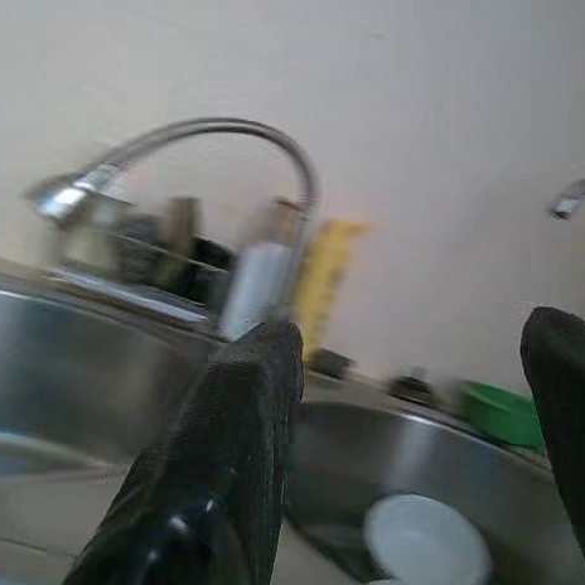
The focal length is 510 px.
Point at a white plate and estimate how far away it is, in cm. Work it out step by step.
Location: (428, 544)
Edge pixels: (364, 522), (491, 565)
Size in the image = √((491 - 364)² + (565 - 522)²) = 134 px
Physical size ≈ 15.3 cm
Depth = focal length · physical size / size in the image = 510 · 15.3 / 134 = 58.2 cm
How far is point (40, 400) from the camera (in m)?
0.54
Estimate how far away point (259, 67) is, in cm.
65.0
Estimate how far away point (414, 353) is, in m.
0.72
